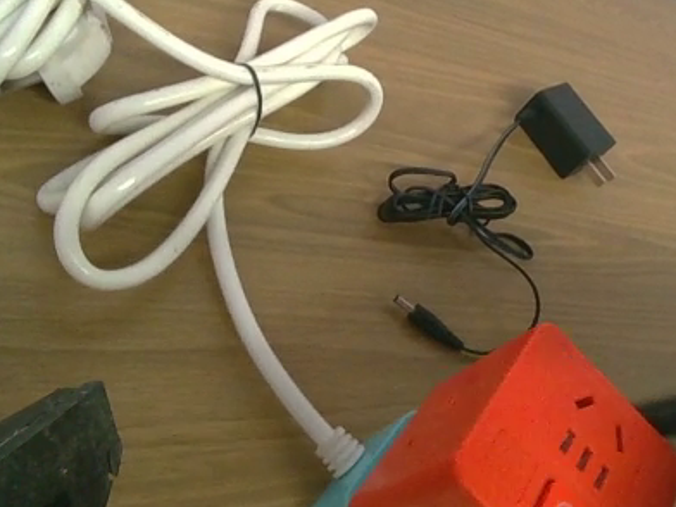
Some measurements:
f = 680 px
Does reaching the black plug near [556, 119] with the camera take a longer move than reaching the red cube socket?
yes

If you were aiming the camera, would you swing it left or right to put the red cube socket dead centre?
right

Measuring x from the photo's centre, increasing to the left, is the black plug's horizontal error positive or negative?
negative

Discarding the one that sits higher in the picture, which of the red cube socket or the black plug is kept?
the red cube socket

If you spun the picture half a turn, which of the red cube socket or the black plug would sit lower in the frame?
the black plug

